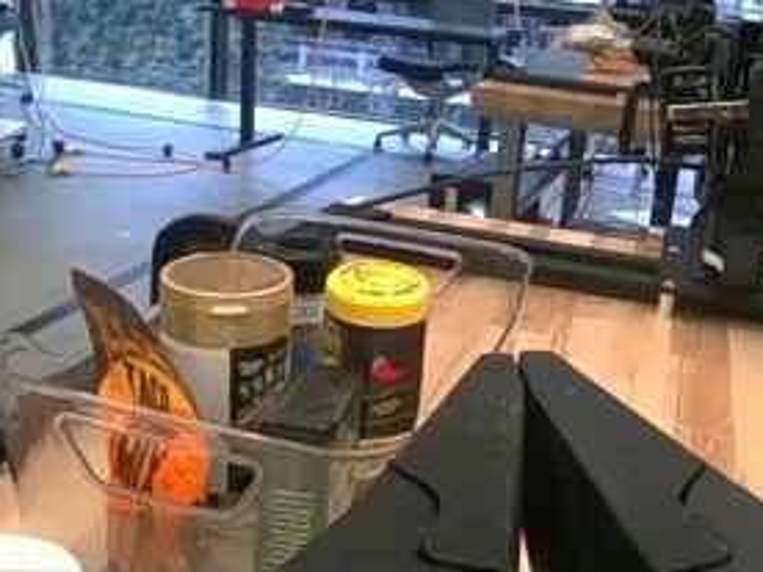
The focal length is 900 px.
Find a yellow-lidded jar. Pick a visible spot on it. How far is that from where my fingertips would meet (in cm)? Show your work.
Where the fingertips would meet: pixel (528, 395), depth: about 11.0 cm
Yellow-lidded jar: pixel (374, 297), depth: about 39.9 cm
Ahead = object depth - fingertip depth = 39.9 - 11.0 = 28.9 cm
Right of the fingertips: about -4.2 cm
Down from the fingertips: about 0.7 cm
Distance = sqrt(ahead^2 + right^2 + down^2) = sqrt(28.9^2 + (-4.2)^2 + 0.7^2) = 29.2 cm
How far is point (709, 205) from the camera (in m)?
0.731
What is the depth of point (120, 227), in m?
3.557
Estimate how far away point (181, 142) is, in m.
4.871
